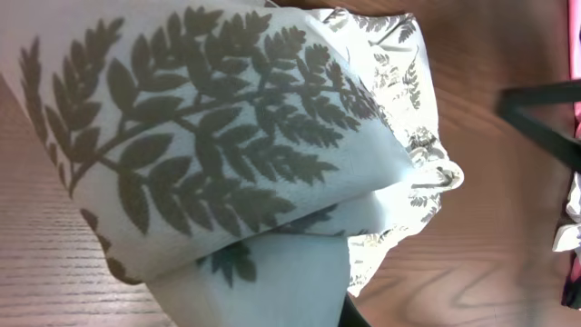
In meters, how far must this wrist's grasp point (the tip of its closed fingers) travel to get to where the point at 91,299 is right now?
0.197

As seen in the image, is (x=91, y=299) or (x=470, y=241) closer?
(x=91, y=299)

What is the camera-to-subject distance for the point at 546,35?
43.1cm

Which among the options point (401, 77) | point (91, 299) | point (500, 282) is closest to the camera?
point (91, 299)

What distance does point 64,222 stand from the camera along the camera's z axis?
0.201m

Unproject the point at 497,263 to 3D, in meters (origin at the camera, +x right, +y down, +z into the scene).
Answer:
(0.306, 0.148, 0.433)

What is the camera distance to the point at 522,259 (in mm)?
462

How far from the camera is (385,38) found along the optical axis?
28.1cm

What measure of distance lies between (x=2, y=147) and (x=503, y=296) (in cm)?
61.0

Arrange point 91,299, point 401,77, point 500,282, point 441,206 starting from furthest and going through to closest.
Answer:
point 500,282 > point 441,206 > point 401,77 > point 91,299

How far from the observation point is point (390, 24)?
0.941 ft

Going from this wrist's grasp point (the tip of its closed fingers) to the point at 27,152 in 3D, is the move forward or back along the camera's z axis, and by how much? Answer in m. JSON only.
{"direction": "forward", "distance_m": 0.093}

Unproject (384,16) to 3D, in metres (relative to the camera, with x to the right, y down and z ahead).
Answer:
(0.094, -0.150, 0.298)

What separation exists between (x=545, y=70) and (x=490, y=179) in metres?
0.194

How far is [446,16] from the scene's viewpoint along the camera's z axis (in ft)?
1.113

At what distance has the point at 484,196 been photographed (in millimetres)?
405

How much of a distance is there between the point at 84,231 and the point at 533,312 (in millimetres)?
653

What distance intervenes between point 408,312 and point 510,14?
414mm

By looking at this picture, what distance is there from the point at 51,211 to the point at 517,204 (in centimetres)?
56.4

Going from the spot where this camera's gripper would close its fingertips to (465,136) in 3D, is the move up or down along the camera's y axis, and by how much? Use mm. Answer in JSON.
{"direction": "up", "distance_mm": 69}

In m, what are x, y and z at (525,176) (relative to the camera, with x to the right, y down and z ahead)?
(0.356, 0.019, 0.446)

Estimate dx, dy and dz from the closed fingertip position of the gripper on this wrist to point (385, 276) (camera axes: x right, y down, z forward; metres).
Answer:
(0.109, 0.096, 0.243)

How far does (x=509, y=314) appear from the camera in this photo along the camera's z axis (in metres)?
0.460

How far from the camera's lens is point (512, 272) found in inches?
17.79

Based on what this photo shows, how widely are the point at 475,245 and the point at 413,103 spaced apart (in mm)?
241

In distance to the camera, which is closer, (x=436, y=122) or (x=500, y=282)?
(x=436, y=122)

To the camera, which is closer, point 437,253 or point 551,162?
point 437,253
